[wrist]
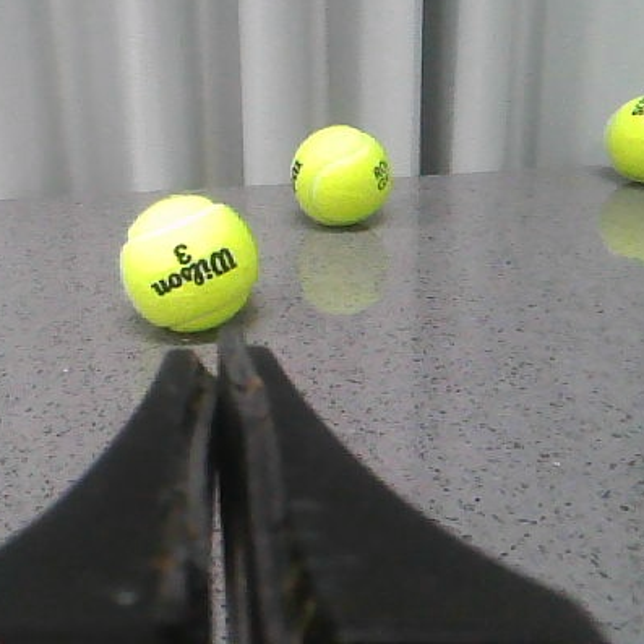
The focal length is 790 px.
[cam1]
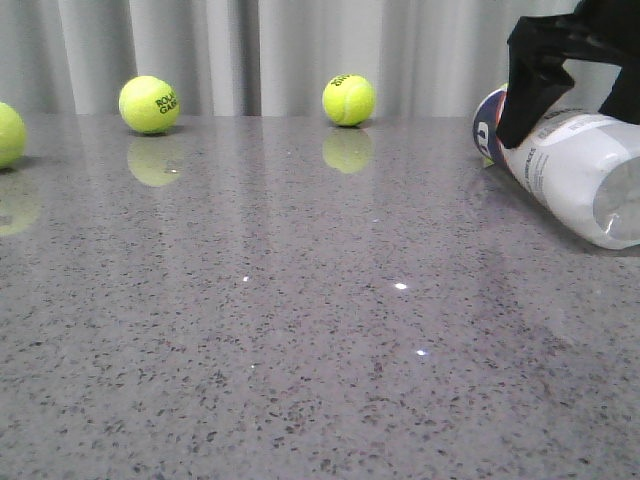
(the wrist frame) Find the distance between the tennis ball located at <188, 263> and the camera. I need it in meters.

about 0.368 m

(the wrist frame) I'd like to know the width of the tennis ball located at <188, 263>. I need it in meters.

about 0.066 m

